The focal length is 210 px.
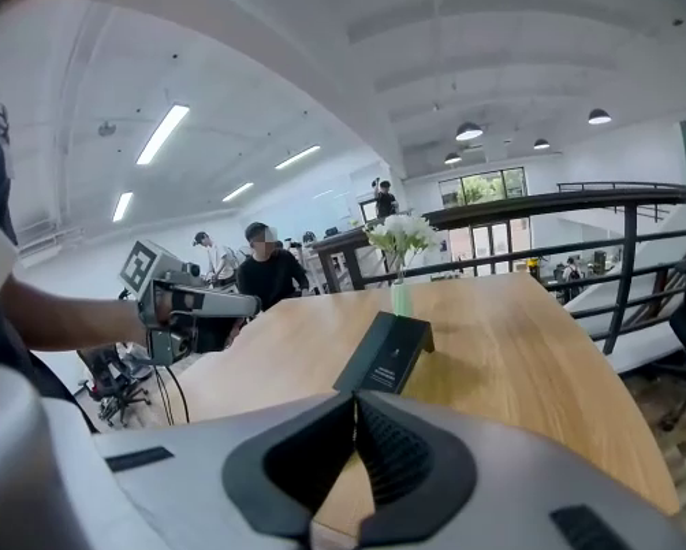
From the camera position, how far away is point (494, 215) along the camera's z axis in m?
0.688

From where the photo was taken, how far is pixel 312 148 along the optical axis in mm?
4447

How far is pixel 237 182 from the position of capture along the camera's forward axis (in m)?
5.332

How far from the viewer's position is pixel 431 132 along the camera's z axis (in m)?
4.368

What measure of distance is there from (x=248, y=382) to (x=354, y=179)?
5449 millimetres

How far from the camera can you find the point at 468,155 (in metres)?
4.900

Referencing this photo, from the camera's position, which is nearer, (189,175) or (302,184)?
(189,175)

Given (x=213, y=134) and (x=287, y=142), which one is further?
(x=287, y=142)

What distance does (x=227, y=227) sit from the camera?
586.6 cm

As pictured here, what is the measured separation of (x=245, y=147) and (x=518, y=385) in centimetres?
563.9

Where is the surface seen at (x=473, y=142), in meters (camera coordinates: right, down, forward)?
(3.484, -3.662, 4.539)

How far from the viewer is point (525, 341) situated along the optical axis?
0.332m

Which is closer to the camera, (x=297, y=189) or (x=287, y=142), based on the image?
(x=287, y=142)

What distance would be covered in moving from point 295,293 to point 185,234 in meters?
4.858

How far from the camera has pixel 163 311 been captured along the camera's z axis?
20.8 cm

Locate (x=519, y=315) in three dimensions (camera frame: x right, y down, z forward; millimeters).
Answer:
(445, 96, 413)

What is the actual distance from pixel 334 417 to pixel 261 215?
6.674 m
